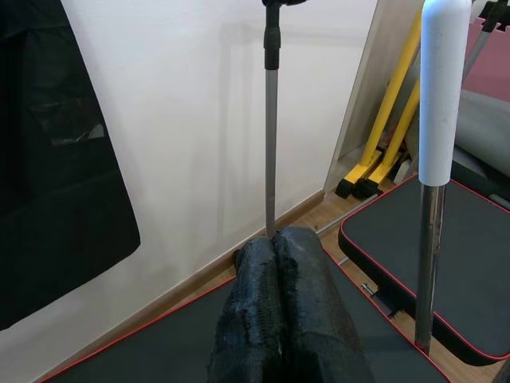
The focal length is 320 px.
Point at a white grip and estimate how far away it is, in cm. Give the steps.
Location: (445, 17)
Endpoints: (421, 91), (459, 93)
Size in the image = √((459 - 421)² + (93 - 91)²) = 38 px
Physical size ≈ 2.3 cm
Depth = focal length · physical size / size in the image = 320 · 2.3 / 38 = 19.4 cm
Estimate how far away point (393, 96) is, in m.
1.030
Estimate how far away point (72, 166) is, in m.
0.414
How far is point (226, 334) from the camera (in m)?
0.063
